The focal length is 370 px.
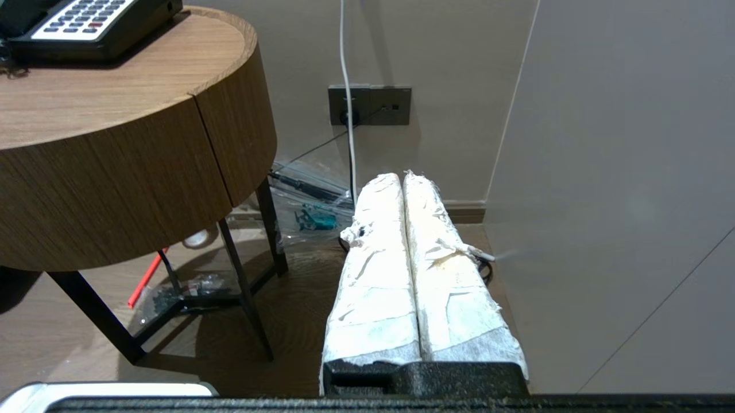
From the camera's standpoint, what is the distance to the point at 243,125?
0.426 m

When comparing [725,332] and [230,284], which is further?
[230,284]

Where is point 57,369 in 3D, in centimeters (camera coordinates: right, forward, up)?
(-62.7, 74.2, -32.6)

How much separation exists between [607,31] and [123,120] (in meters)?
0.569

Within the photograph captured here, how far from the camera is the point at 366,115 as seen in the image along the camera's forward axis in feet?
2.637

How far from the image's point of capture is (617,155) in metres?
0.459

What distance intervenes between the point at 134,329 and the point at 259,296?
27.1cm

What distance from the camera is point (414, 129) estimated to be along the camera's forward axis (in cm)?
84.0

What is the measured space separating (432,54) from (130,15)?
50.8 cm

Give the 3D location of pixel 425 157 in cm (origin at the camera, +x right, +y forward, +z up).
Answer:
(13.9, 89.4, 12.5)

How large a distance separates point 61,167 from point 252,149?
0.190m

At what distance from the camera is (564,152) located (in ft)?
1.926

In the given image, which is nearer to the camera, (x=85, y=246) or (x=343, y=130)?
(x=85, y=246)

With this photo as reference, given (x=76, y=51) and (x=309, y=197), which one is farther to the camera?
(x=309, y=197)

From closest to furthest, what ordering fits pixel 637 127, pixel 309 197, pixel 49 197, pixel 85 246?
pixel 49 197 → pixel 85 246 → pixel 637 127 → pixel 309 197

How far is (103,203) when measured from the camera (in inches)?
13.64

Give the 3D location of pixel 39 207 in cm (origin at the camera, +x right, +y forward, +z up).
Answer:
(-29.5, 32.9, 0.1)

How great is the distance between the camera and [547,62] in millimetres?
638

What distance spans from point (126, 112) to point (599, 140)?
1.826ft

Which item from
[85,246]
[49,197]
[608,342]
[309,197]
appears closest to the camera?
[49,197]

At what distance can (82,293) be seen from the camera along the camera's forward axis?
1.935 ft

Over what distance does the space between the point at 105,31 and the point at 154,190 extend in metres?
0.193

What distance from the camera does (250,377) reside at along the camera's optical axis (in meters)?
0.736
